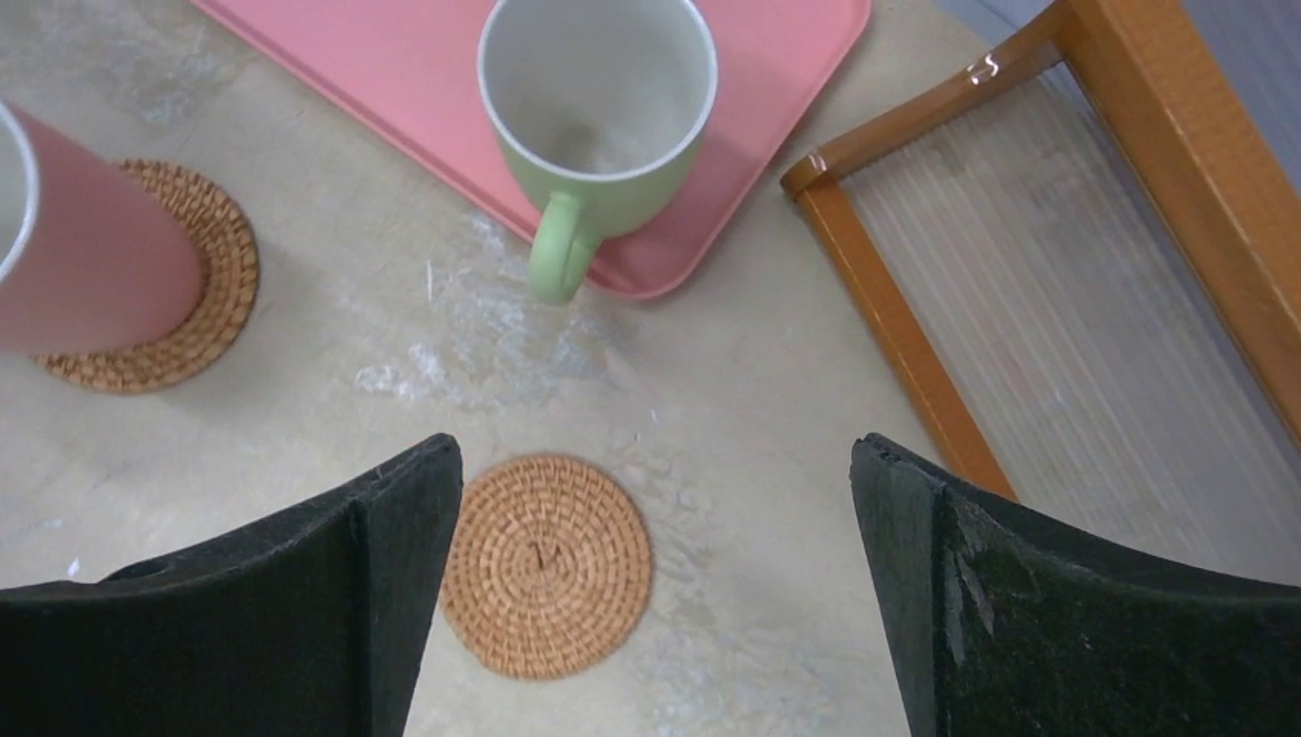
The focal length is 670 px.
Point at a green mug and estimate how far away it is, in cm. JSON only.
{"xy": [599, 68], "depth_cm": 27.6}
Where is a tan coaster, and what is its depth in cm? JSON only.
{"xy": [543, 598], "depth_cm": 30.0}
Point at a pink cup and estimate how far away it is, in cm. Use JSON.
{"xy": [102, 272], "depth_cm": 22.7}
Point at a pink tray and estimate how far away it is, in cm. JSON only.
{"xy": [381, 52], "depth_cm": 31.9}
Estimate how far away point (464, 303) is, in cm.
31.4
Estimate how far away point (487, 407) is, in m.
0.310
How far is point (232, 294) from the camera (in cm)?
30.0
